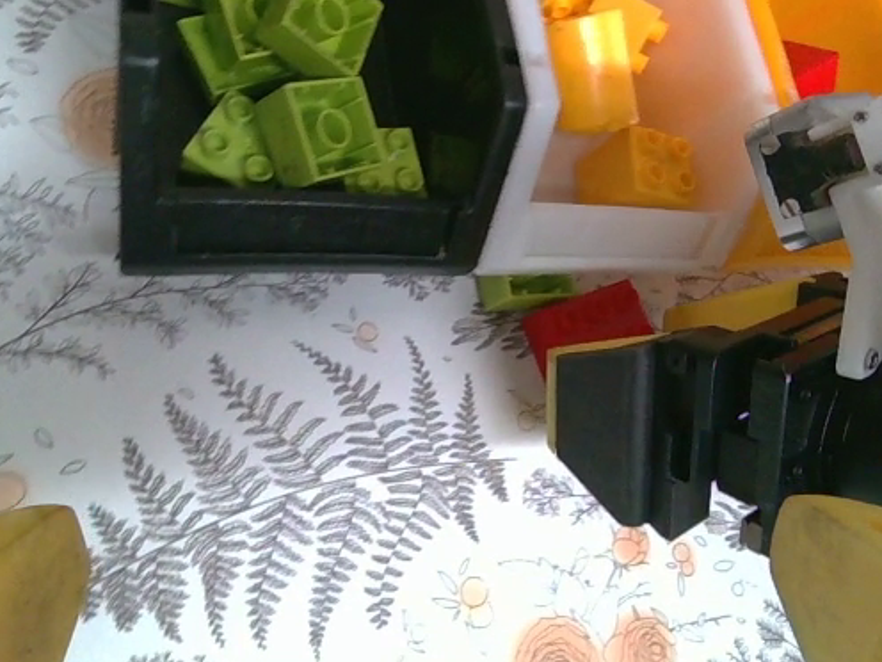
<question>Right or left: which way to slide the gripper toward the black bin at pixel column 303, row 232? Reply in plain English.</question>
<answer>Compared with the jaws, the black bin at pixel column 303, row 232 is off to the left.</answer>
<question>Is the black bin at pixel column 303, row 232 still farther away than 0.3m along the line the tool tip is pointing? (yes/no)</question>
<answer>No.</answer>
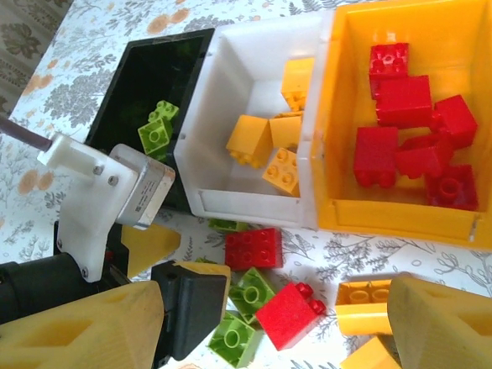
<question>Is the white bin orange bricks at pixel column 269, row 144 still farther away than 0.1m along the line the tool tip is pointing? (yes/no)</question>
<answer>Yes.</answer>
